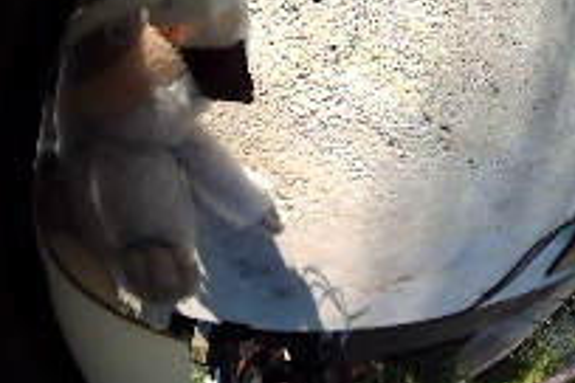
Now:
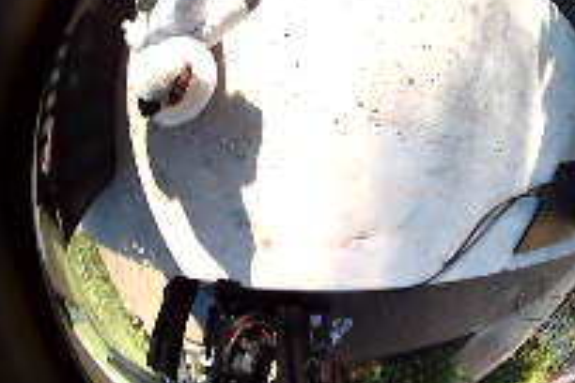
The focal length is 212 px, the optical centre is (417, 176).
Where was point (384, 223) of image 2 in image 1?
[432, 263]
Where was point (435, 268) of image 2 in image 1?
[474, 300]
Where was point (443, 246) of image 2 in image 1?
[487, 279]
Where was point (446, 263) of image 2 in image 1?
[486, 294]
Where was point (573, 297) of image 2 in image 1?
[574, 299]
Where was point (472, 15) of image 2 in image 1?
[563, 13]
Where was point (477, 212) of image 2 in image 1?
[527, 243]
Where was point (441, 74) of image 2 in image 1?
[529, 86]
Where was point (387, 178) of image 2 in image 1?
[446, 216]
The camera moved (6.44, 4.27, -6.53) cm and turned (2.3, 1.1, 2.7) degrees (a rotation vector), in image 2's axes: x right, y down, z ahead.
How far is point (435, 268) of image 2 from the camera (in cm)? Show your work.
In image 1: (474, 300)
Lens distortion: too large to triangulate
Depth by eye ≈ 38.7 cm
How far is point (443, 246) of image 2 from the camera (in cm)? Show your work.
In image 1: (487, 279)
Lens distortion: too large to triangulate
Depth by eye ≈ 36.7 cm
